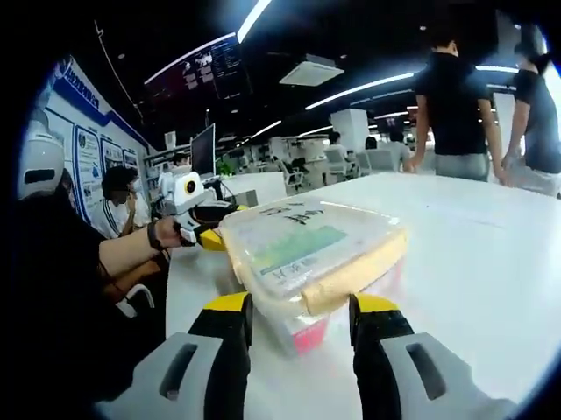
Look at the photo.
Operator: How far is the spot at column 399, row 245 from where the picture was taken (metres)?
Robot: It's roughly 0.147 m from the lens.
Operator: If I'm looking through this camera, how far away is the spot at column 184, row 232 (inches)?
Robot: 10.1 in from the camera.
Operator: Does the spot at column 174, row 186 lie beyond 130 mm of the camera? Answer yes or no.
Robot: yes
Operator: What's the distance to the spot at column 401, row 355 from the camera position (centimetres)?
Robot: Around 4.4 cm.
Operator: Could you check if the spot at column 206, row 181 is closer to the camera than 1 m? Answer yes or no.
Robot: yes
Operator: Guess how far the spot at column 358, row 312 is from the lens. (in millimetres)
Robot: 84 mm.
